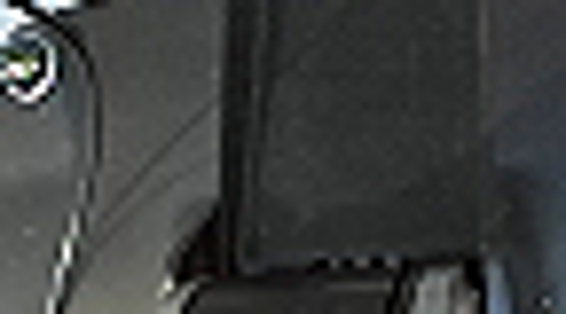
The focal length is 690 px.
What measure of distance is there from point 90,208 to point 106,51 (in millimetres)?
126

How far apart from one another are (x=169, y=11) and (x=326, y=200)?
197 millimetres

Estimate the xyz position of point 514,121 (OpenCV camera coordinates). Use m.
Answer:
(0.141, -0.022, 0.407)

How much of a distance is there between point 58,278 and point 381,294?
0.962 feet

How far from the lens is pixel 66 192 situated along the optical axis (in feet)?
1.820

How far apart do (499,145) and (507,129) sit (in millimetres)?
11

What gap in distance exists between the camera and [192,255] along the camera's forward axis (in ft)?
1.528

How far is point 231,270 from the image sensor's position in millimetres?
481

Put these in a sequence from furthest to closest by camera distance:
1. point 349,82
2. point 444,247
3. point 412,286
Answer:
1. point 349,82
2. point 444,247
3. point 412,286

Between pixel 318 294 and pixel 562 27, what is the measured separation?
8.67 inches

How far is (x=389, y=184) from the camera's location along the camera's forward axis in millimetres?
463

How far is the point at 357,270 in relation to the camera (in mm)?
378

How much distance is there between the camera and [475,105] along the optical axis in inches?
17.83

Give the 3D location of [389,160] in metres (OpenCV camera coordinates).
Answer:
(0.074, 0.003, 0.469)

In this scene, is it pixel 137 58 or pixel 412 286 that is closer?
pixel 412 286

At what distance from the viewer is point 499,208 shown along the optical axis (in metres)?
0.398

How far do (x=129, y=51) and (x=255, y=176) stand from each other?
146mm

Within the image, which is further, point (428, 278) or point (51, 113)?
point (51, 113)

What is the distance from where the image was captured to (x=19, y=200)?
0.575 metres

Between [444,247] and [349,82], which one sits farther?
[349,82]

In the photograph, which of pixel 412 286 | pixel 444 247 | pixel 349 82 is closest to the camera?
pixel 412 286

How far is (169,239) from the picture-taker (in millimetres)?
499

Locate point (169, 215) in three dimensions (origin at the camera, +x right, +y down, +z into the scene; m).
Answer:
(-0.080, 0.043, 0.504)
